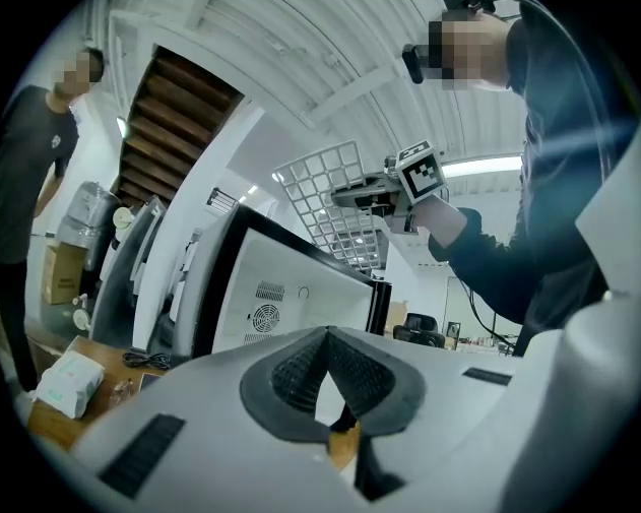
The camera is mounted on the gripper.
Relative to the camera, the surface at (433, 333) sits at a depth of 117.5 centimetres.
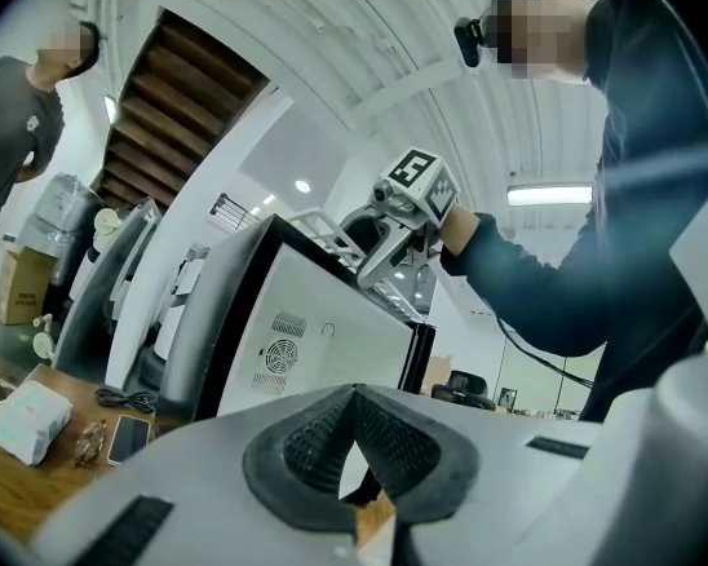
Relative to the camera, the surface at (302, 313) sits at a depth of 46.6 centimetres.
